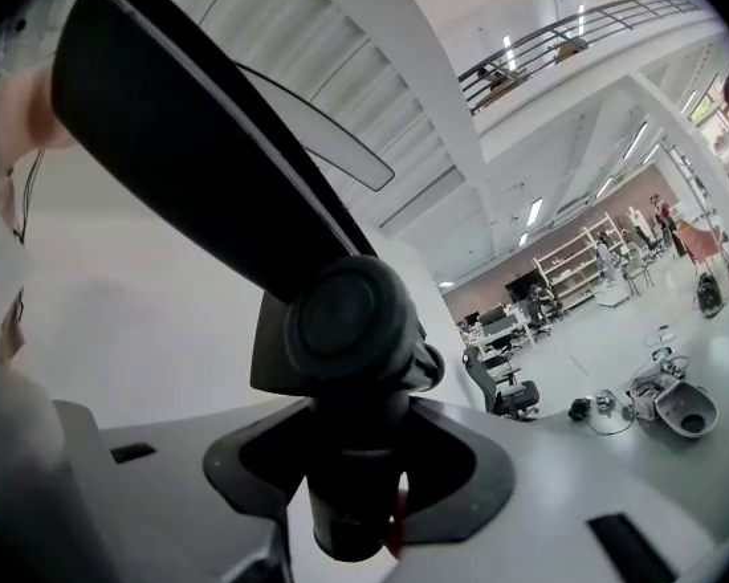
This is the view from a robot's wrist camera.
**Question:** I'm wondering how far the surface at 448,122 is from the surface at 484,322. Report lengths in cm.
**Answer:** Roughly 436.6 centimeters

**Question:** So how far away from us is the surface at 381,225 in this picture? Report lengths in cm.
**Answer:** Roughly 251.1 centimeters

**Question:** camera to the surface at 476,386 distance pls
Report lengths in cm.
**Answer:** Roughly 231.8 centimeters

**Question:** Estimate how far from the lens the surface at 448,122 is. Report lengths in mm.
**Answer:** Roughly 1182 millimeters

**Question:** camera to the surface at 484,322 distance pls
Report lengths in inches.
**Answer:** Roughly 171.6 inches

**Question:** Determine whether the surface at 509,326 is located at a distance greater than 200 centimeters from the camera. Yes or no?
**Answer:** Yes

